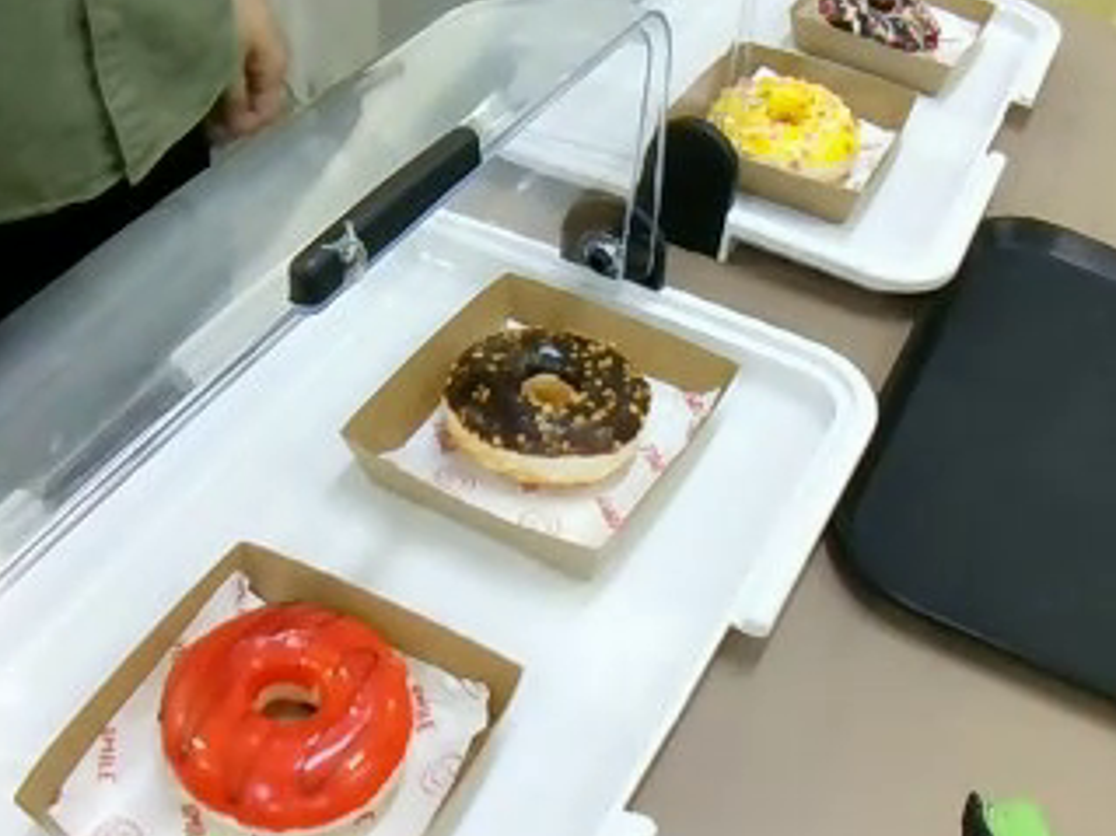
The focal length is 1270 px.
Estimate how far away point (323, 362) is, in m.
0.618
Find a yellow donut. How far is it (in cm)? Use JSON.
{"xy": [792, 124], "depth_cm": 76.3}
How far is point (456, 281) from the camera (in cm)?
65.4
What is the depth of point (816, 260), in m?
0.673
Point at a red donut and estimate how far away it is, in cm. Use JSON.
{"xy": [302, 771], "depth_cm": 42.0}
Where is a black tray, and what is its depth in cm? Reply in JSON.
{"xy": [1103, 473], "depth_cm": 59.9}
